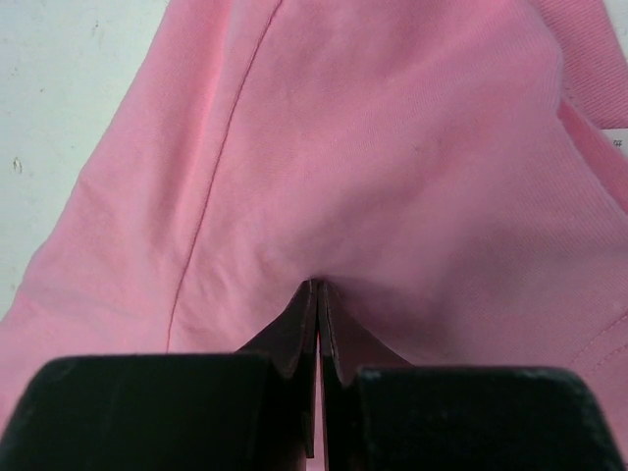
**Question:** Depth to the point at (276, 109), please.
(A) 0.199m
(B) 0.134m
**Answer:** B

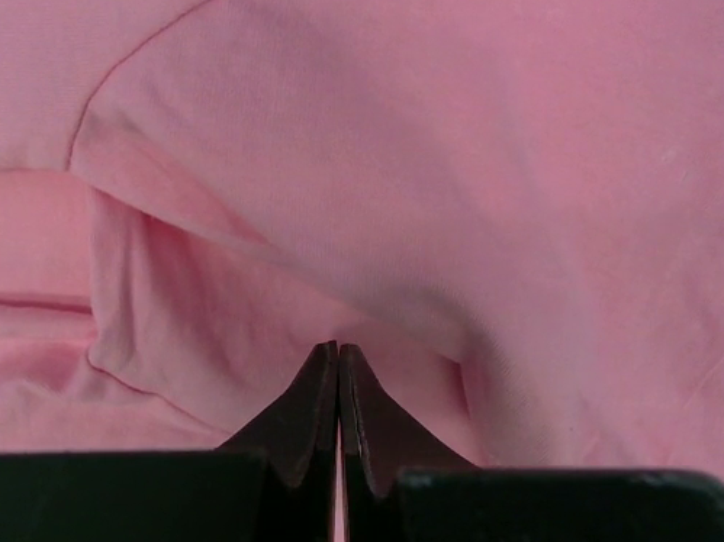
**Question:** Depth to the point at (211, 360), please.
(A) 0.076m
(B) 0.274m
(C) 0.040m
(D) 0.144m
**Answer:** D

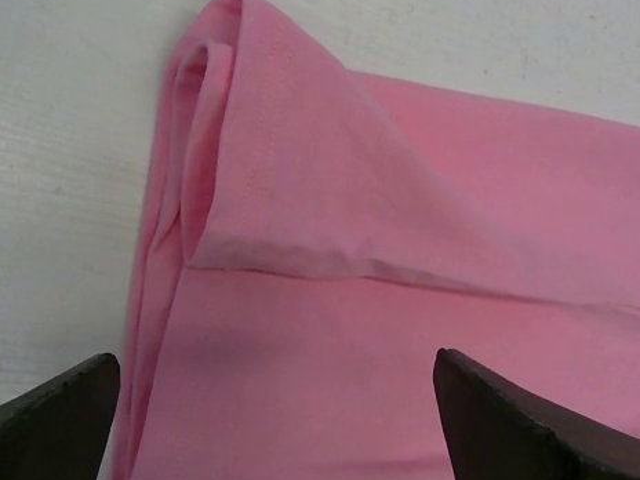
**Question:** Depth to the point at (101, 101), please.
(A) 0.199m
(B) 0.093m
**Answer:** A

